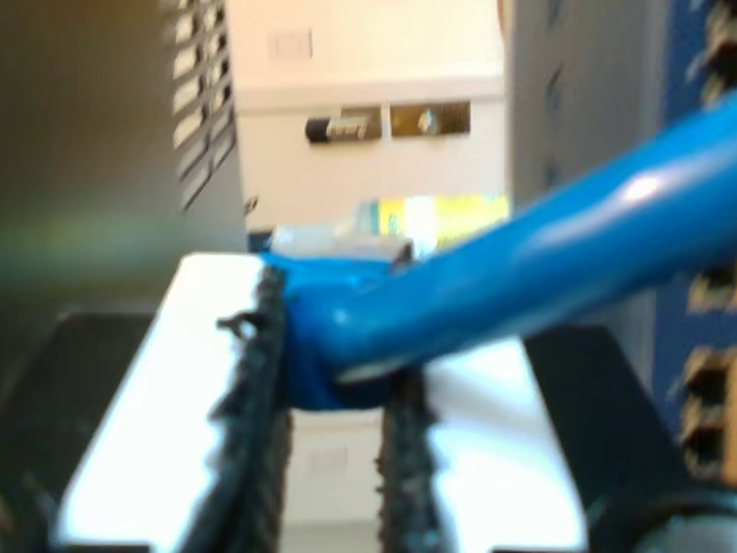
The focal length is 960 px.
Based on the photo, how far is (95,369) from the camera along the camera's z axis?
0.279 ft

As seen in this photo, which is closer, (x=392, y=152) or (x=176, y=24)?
(x=176, y=24)

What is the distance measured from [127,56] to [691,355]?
22.9 centimetres

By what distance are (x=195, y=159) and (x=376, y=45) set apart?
2590mm

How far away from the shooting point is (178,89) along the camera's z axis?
43.6cm

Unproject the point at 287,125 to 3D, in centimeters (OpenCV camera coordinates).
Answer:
(-24.8, -46.3, 297.0)

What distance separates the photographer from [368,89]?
9.789 feet

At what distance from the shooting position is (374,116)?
2.940 meters

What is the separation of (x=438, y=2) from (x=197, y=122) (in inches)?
102.33

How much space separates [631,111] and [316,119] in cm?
279.5

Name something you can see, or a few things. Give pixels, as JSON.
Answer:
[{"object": "cable", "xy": [606, 232]}]

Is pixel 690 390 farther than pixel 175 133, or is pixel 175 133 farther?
pixel 175 133

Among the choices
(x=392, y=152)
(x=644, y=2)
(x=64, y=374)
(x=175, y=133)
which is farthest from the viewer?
(x=392, y=152)

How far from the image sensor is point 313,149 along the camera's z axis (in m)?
2.956

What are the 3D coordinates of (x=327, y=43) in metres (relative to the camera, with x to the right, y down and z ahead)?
(-0.127, -0.718, 2.985)

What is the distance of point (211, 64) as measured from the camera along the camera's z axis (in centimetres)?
52.3

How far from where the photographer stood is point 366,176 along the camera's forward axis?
2.934 m

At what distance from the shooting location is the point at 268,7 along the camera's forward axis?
2.965m
